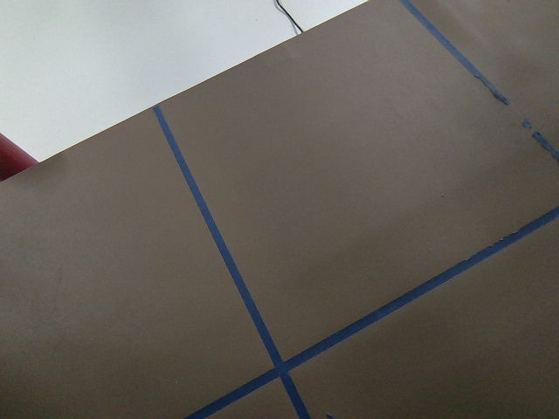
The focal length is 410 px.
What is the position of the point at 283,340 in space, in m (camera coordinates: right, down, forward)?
(0.004, 0.140, 0.440)

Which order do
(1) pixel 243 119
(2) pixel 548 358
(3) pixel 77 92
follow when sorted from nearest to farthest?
(2) pixel 548 358 < (1) pixel 243 119 < (3) pixel 77 92

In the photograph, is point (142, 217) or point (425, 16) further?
point (425, 16)

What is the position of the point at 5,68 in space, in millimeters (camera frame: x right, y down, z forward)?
(-546, -286, 804)

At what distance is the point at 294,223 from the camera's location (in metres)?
0.492

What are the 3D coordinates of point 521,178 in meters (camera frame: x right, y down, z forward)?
(0.285, -0.039, 0.478)

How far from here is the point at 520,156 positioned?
48.9 cm

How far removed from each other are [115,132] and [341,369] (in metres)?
0.436

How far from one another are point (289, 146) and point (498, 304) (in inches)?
11.98

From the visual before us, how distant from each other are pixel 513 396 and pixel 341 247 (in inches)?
8.79

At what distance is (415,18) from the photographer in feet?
1.941

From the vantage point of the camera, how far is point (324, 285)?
0.458m

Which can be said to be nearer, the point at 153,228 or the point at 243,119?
the point at 153,228

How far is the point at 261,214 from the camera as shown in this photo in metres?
0.502

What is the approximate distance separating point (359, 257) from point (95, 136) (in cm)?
40.5

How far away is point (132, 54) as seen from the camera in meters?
0.778

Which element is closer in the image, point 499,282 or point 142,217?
point 499,282

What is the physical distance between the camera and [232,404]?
42.1 centimetres

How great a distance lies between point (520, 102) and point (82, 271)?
0.590 m

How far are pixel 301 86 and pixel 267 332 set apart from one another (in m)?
0.334

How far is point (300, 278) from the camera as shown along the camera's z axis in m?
0.464

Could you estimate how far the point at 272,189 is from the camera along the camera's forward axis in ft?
1.684

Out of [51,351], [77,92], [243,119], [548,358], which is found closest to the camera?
[548,358]
